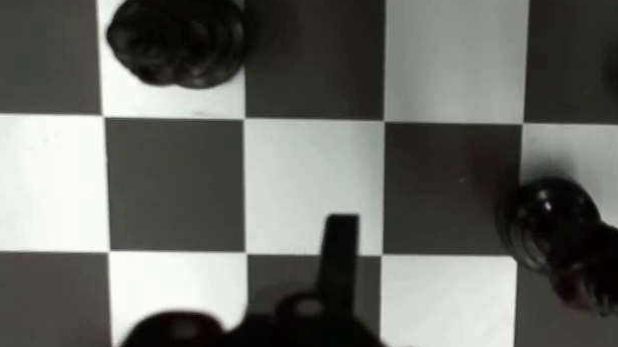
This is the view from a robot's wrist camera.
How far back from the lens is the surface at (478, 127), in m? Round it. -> 0.21
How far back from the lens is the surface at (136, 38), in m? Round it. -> 0.15
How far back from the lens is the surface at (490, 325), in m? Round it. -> 0.22
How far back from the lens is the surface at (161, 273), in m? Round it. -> 0.22
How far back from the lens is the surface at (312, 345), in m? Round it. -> 0.11
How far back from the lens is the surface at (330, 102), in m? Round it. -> 0.21
